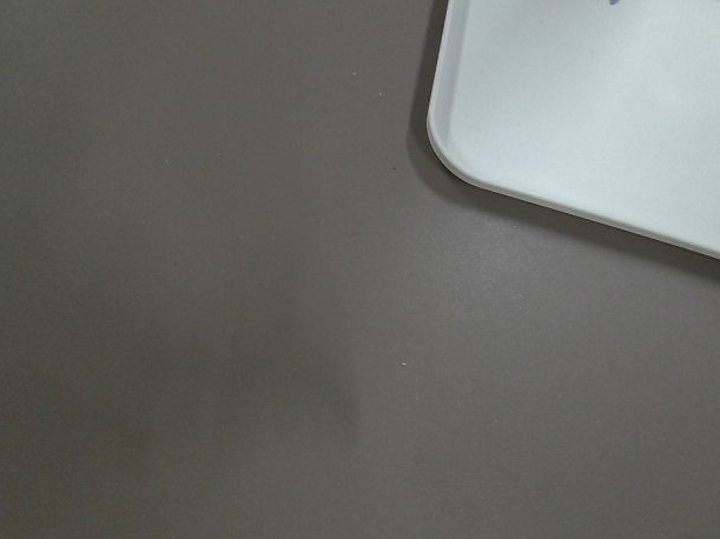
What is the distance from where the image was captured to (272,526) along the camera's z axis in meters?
0.21

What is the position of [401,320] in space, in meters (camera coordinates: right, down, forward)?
(0.019, 0.024, 0.255)

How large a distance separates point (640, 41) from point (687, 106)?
0.05 meters

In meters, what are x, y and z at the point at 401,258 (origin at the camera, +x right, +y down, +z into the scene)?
(0.020, -0.005, 0.266)

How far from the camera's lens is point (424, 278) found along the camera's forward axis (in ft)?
0.87

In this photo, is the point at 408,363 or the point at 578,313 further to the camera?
the point at 578,313

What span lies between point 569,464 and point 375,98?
0.675ft

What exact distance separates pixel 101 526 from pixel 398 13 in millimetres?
293

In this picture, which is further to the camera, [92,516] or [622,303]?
[622,303]

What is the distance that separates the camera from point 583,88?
12.95 inches

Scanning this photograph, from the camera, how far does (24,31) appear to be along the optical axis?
0.853 feet

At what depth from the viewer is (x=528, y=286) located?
0.28 m

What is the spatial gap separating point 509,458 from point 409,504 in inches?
2.01

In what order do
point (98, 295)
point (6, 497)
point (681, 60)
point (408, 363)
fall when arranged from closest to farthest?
point (6, 497), point (98, 295), point (408, 363), point (681, 60)

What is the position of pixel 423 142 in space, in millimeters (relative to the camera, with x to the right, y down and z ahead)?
(34, -67, 291)

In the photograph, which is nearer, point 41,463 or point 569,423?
point 41,463

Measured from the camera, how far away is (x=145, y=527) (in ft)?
0.67

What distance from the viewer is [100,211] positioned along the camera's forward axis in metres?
0.24

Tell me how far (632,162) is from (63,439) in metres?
0.32

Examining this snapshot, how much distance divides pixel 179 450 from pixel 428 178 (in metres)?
0.17

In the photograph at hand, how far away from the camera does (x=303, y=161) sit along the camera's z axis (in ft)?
0.89

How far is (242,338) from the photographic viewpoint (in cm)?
23.6

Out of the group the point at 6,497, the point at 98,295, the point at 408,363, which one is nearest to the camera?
the point at 6,497
